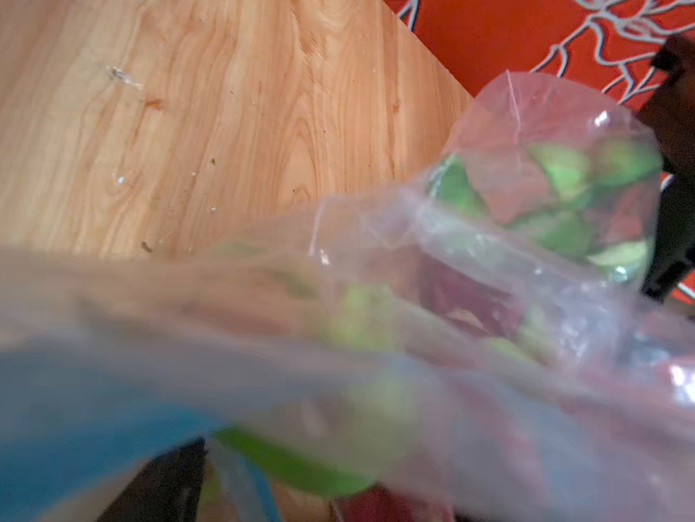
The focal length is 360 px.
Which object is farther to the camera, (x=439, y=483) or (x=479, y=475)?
(x=439, y=483)

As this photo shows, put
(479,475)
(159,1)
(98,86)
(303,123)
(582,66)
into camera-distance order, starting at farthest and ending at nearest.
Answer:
(582,66), (303,123), (159,1), (98,86), (479,475)

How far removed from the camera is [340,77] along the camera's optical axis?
24.5 centimetres

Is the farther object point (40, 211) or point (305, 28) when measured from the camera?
point (305, 28)

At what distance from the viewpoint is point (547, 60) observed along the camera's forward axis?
0.453 metres

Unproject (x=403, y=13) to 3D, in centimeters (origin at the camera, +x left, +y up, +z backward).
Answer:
(-6.2, 26.0, -39.0)

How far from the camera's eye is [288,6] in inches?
8.82

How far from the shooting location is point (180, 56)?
0.158 meters

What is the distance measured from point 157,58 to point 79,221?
3.10 inches

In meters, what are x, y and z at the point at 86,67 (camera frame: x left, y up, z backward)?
(0.100, 0.069, -0.127)

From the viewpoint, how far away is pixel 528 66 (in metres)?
0.459

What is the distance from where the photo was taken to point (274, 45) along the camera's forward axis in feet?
0.672

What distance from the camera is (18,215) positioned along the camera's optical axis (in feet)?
0.342

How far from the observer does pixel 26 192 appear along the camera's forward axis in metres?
0.107

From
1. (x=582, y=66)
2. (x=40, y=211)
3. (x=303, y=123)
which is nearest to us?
(x=40, y=211)

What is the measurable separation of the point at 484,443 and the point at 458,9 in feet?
1.345

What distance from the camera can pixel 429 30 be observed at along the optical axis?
409 mm

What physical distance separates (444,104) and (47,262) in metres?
0.357

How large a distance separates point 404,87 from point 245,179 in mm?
203

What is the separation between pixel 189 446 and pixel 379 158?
0.213 m

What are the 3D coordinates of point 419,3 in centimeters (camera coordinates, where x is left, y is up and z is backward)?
(-7.8, 26.3, -38.1)

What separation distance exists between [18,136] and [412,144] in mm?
254
